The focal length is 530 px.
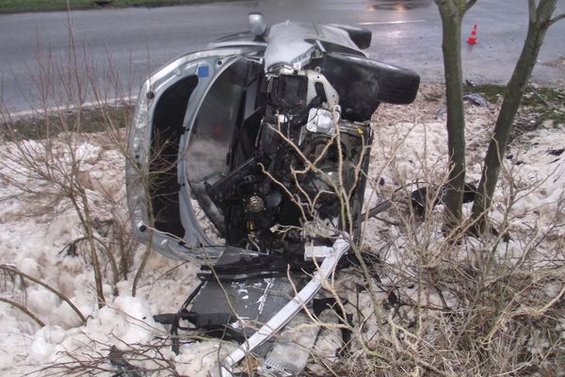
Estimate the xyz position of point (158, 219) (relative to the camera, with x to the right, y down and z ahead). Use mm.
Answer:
(-1042, 258, 4449)

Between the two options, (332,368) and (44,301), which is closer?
(332,368)

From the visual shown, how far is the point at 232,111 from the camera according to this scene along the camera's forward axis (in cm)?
486

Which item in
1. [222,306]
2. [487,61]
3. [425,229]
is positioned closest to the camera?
[425,229]

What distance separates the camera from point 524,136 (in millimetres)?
6516

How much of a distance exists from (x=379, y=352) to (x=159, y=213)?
2137 millimetres

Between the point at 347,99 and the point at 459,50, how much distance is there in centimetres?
91

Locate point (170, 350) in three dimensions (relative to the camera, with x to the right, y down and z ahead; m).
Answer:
(-0.81, 1.17, 3.83)

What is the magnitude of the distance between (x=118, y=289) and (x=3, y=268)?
0.90 metres

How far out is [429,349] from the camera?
3141mm

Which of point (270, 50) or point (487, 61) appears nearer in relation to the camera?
point (270, 50)

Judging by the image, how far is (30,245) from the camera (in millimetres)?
4816

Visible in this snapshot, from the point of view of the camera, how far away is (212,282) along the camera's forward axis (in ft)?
13.8

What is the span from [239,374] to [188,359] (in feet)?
1.52

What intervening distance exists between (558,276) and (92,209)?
4.02 m

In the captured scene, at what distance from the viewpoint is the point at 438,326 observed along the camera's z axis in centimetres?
328

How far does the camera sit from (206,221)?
512 cm

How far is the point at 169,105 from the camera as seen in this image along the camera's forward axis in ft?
13.5

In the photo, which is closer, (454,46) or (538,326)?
(538,326)

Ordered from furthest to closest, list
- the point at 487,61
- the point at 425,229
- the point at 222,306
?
the point at 487,61 → the point at 222,306 → the point at 425,229

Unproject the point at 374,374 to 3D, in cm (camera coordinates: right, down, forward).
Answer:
(52, 105, 300)

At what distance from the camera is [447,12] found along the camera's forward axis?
391cm

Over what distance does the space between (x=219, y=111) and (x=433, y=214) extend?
2.15m
